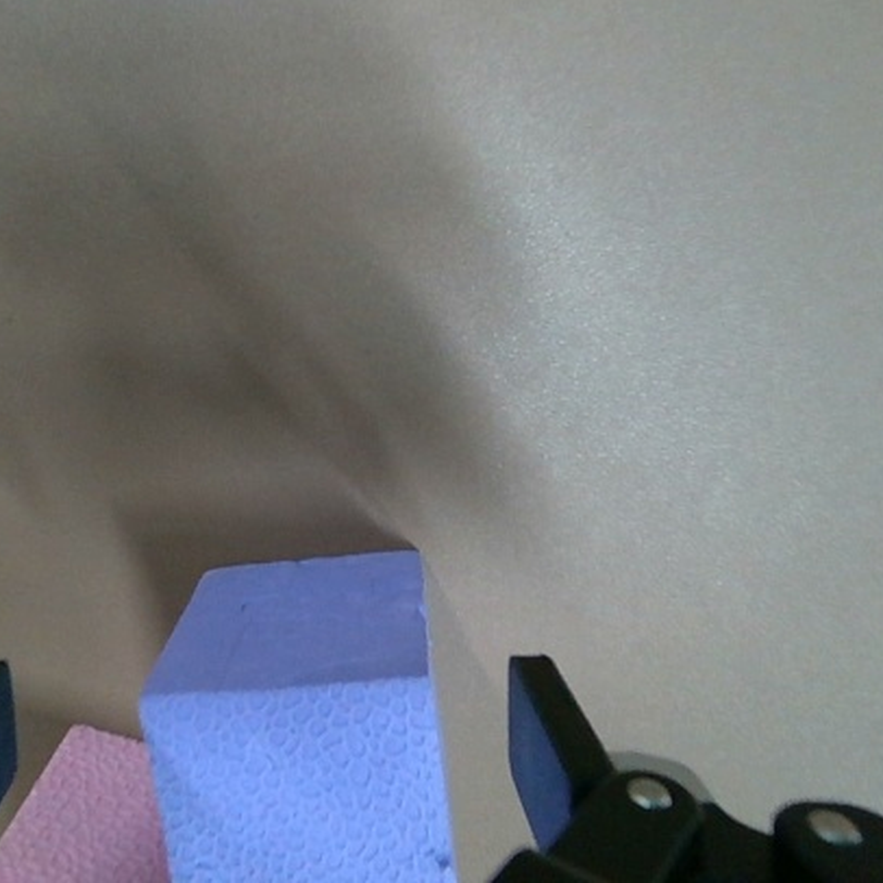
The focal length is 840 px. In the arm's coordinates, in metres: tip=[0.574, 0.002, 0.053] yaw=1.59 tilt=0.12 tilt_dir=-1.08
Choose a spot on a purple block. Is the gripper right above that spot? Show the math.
Purple block: pixel (303, 712)
Where the gripper would land: (262, 670)
Offset right in the image ~ 0.009 m
Offset up in the image ~ -0.003 m
Image right, in the arm's axes = (cos(yaw), sin(yaw)) = (cos(1.59), sin(1.59)) = (-0.019, 1.000)
Image up, in the arm's axes = (-sin(yaw), cos(yaw)) = (-1.000, -0.019)
Move = offset right * image right + offset up * image up = 0.009 * (-0.019, 1.000) + (-0.003) * (-1.000, -0.019) = (0.003, 0.009) m
New position = tip + move = (0.574, 0.002) + (0.003, 0.009) = (0.577, 0.011) m
Length of the move = sqrt(0.003**2 + 0.009**2) = 0.009 m
Lined up (within 0.02 m)? 0.009 < 0.02, so yes
